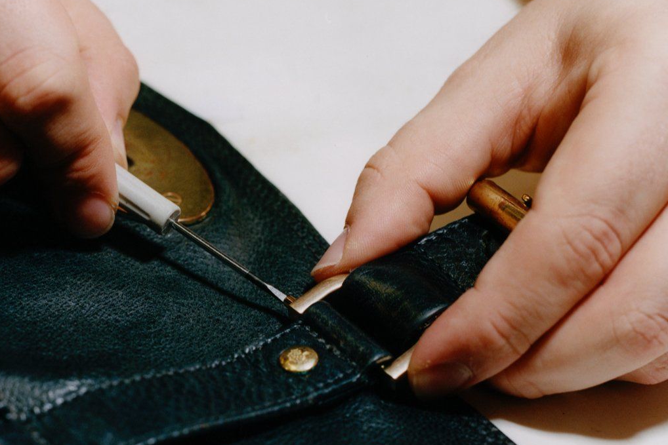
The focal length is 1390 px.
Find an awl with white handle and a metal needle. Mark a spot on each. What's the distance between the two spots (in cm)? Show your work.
Awl with white handle: at (170, 218), depth ≈ 33.6 cm
Metal needle: at (231, 263), depth ≈ 33.3 cm
Difference in the image plane ≈ 1.8 cm
Depth difference = 33.6 - 33.3 = 0.3 cm
Distance = sqrt(difference in the image plane^2 + depth difference^2) = sqrt(1.8^2 + 0.3^2) = 1.8 cm
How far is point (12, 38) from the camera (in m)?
0.302
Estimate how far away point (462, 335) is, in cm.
30.2
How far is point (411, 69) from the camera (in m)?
0.439
